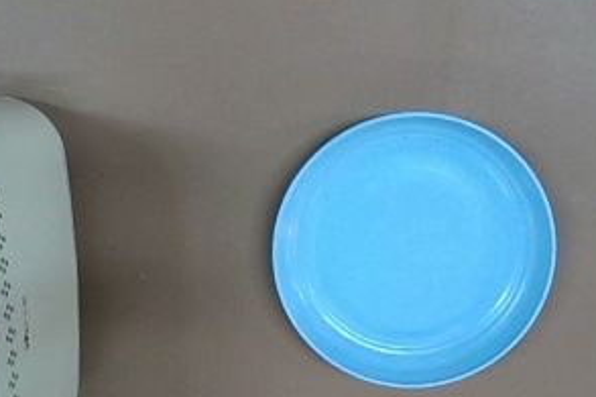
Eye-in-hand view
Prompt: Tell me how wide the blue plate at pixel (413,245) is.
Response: It measures about 19.9 cm.

